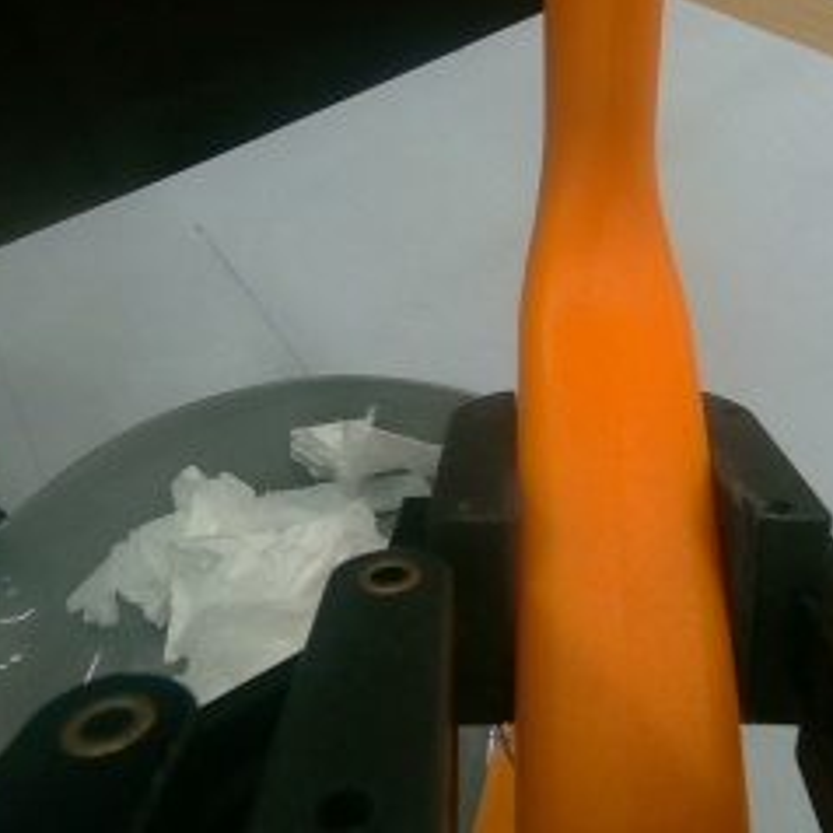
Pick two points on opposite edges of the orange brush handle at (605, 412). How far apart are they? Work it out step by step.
Real size ≈ 2.1 cm
Edges: (523, 412), (701, 412)
Size in the image = 701 - 523 = 178 px
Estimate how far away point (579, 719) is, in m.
0.072
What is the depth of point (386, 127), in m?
0.366
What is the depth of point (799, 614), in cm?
7.6
